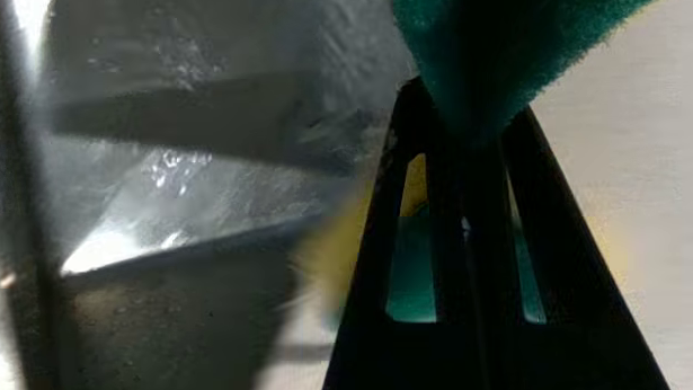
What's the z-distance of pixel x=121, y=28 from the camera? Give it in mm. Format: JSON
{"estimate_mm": 203}
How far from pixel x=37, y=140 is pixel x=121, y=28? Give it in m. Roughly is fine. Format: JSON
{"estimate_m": 0.04}
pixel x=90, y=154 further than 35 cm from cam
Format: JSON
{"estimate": false}
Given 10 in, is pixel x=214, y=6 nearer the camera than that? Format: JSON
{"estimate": true}
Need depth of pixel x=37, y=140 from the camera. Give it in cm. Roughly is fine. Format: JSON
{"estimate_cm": 20}
